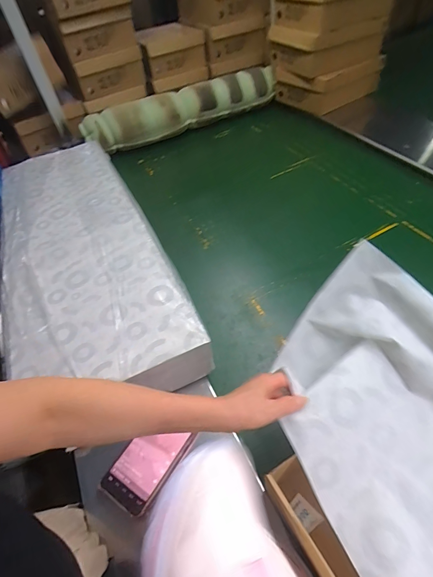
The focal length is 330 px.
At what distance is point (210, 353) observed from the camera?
54.1 cm

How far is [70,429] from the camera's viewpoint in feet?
1.075

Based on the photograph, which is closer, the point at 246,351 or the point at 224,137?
the point at 246,351

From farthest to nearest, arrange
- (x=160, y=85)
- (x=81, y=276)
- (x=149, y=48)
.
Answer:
(x=160, y=85) → (x=149, y=48) → (x=81, y=276)

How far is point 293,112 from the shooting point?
1262 mm

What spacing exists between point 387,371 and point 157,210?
742 millimetres

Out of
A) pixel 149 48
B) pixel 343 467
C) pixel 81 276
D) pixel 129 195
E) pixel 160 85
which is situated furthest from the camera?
pixel 160 85

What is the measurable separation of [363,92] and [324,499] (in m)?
1.423

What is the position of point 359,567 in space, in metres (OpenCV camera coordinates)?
(0.149, 0.289, 0.344)

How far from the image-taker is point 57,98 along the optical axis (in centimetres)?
116.4

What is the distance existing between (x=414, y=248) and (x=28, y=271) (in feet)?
2.791

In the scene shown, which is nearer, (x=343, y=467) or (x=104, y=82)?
(x=343, y=467)

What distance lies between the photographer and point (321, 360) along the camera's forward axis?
47.7cm

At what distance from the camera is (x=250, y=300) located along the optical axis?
0.717 meters

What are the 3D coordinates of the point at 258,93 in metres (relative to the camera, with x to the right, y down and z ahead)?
(0.167, -0.782, 1.331)

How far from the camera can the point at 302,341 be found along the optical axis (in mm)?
485

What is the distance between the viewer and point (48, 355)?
0.538 meters

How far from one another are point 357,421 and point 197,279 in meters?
0.477

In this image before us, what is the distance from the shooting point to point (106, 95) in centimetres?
129.5

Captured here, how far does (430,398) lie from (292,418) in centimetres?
17.6

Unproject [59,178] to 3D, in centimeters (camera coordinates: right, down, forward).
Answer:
(-44.0, -31.0, 93.2)

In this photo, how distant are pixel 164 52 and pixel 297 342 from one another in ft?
4.484

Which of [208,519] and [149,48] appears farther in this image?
[149,48]
